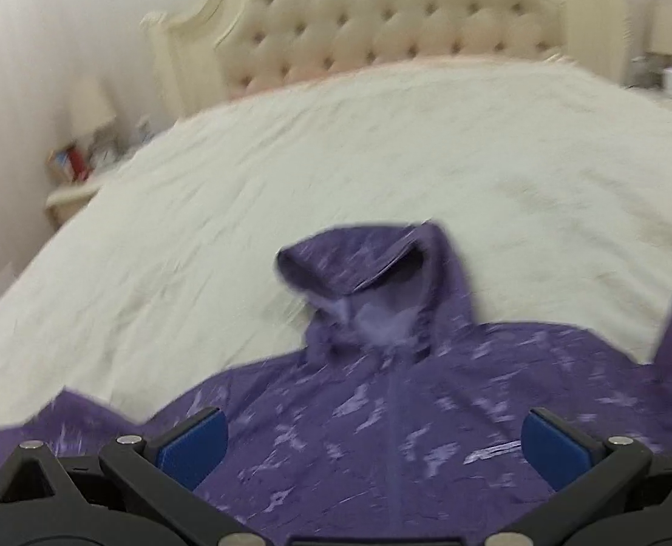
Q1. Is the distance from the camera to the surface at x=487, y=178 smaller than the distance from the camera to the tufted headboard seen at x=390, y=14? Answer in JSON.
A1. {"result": true}

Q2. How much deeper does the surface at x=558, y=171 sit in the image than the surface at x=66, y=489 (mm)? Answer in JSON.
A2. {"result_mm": 593}

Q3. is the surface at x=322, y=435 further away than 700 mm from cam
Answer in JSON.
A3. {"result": false}

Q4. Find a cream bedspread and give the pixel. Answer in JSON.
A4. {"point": [433, 164]}

